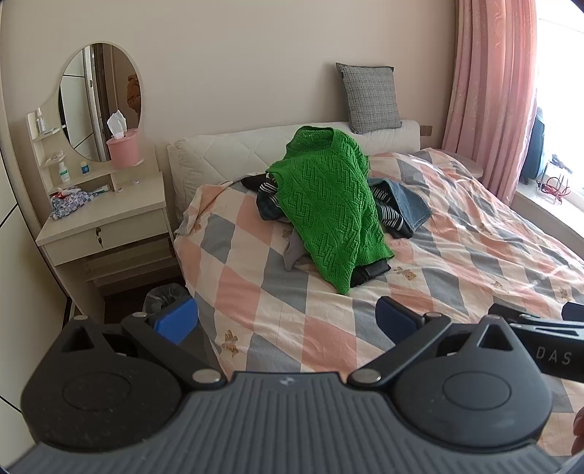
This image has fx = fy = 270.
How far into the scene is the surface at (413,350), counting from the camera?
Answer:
0.069 meters
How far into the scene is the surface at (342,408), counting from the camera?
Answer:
0.048 meters
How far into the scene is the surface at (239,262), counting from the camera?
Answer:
0.794 meters
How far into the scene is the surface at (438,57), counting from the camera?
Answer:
1.525 meters
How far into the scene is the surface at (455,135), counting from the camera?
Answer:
1.837 meters
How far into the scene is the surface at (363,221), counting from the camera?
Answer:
0.770 meters
